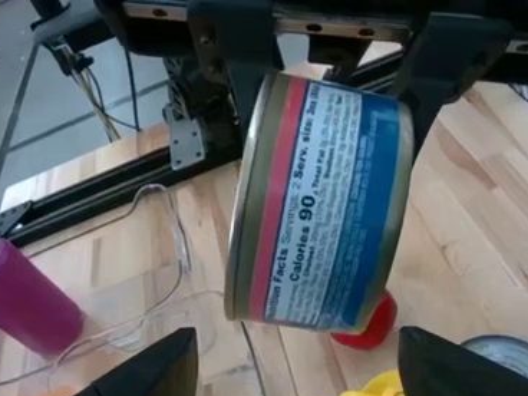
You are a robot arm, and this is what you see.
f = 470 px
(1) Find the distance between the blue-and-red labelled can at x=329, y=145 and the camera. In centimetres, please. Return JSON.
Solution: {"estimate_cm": 12.5}
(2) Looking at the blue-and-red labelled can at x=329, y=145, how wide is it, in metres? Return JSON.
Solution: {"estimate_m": 0.045}
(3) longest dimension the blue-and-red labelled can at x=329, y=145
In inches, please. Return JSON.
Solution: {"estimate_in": 2.9}
